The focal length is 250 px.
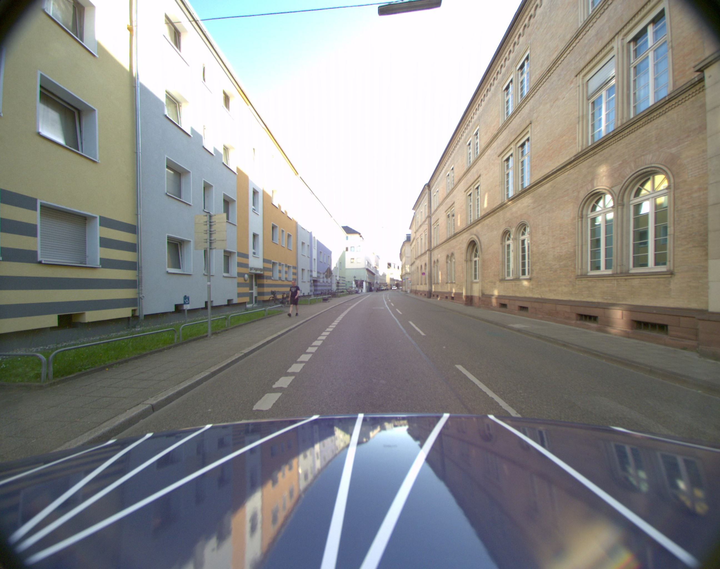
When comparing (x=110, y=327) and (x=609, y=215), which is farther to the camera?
(x=609, y=215)

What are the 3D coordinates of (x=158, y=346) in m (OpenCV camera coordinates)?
(-4.92, 1.43, 6.14)

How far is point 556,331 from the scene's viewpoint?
28.5ft

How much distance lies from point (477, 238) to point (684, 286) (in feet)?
38.6

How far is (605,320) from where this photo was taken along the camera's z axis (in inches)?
301

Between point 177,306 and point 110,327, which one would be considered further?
point 177,306

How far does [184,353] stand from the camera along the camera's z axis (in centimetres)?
603

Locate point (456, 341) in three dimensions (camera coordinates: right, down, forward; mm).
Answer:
(2877, 1618, 7628)

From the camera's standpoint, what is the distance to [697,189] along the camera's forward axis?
5518mm

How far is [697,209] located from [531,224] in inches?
232

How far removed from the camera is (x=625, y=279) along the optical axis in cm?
702

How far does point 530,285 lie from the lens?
11.4 m

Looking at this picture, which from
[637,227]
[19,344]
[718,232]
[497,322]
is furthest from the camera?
[497,322]

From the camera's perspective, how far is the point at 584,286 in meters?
8.50

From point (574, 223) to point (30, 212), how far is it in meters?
14.9

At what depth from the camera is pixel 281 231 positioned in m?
20.0

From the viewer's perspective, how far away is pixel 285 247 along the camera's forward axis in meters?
20.9

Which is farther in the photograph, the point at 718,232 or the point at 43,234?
the point at 43,234

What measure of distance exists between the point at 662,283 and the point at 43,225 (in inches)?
578

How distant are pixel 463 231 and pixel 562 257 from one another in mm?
10879

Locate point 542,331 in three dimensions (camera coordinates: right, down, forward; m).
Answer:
(6.22, 1.53, 8.70)

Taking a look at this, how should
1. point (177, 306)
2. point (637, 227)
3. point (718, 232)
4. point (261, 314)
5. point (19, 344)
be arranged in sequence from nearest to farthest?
point (718, 232), point (19, 344), point (637, 227), point (177, 306), point (261, 314)

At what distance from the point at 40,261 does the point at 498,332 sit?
43.3 ft
